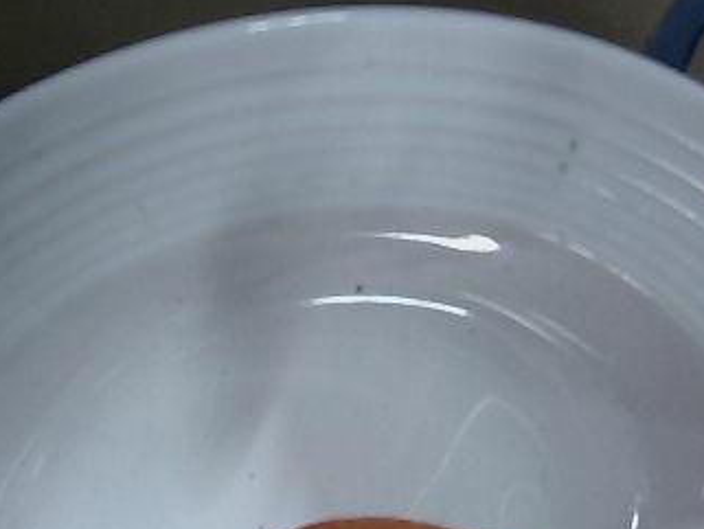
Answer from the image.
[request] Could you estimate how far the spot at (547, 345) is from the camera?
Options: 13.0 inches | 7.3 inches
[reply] 7.3 inches
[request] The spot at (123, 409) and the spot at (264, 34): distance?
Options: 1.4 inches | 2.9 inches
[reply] 2.9 inches
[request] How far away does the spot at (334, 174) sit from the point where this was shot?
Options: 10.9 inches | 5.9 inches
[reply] 5.9 inches
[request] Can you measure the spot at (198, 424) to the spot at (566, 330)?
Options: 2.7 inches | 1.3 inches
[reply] 2.7 inches
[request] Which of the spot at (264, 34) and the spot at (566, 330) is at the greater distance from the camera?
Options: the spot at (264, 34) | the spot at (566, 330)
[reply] the spot at (566, 330)
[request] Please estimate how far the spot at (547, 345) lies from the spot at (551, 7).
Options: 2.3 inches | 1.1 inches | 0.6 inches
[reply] 2.3 inches
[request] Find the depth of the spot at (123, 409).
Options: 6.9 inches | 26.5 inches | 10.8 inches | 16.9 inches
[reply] 6.9 inches
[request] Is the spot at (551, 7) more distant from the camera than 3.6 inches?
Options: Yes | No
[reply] Yes
